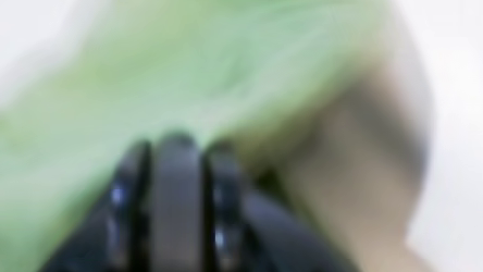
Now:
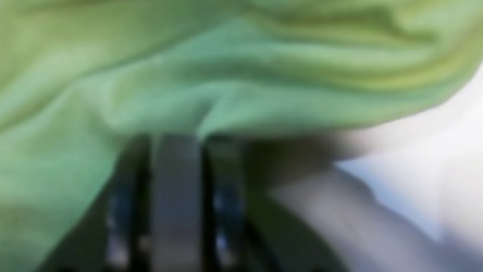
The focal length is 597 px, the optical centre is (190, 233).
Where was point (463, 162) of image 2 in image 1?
out of view
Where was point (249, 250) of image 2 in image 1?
on the gripper
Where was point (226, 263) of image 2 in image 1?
on the gripper
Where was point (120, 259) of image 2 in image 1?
on the gripper
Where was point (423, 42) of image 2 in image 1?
out of view
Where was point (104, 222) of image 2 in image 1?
on the gripper
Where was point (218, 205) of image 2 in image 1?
on the gripper
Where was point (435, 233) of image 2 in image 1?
out of view
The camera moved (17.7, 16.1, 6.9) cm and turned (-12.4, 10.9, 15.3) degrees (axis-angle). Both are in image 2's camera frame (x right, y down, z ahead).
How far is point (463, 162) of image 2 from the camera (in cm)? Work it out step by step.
In image 1: out of view, so can't triangulate
Estimated depth ≈ 14.7 cm
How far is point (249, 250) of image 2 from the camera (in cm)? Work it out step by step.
In image 1: it moves with the camera, so can't triangulate
Estimated depth ≈ 9.2 cm
